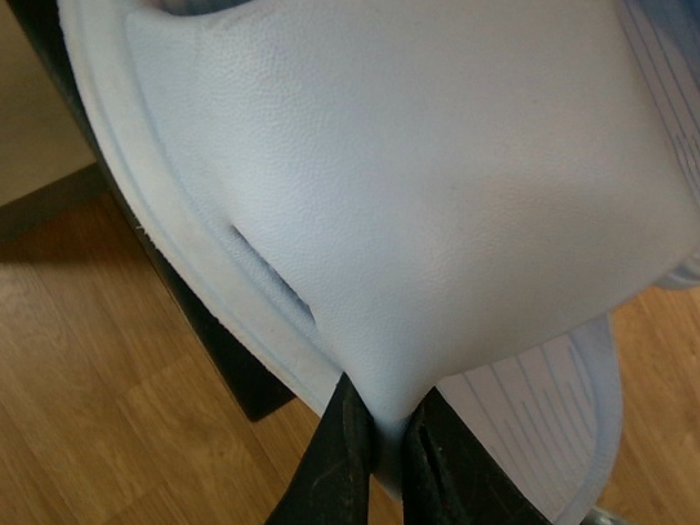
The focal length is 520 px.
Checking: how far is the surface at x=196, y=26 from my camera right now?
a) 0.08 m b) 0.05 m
a

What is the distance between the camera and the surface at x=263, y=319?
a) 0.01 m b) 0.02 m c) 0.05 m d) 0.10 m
d

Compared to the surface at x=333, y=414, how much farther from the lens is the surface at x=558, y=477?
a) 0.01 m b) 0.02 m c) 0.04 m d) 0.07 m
d

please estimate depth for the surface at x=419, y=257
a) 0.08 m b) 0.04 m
a

